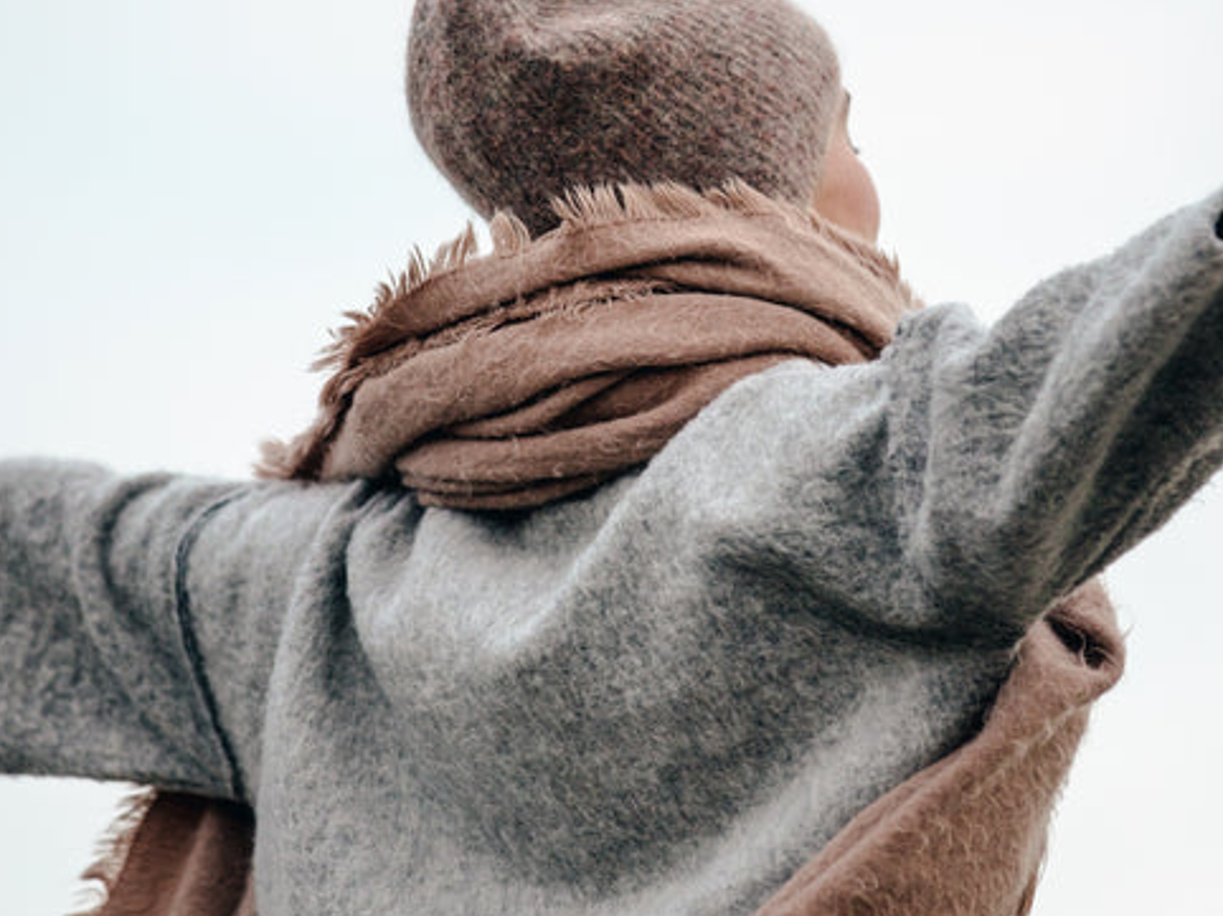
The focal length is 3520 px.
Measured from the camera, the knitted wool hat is 5.8 feet away.
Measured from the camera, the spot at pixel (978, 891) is 4.9 feet away.
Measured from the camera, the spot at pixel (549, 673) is 5.3 feet away.
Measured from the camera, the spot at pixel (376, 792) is 5.7 feet away.
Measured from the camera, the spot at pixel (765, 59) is 5.9 feet away.
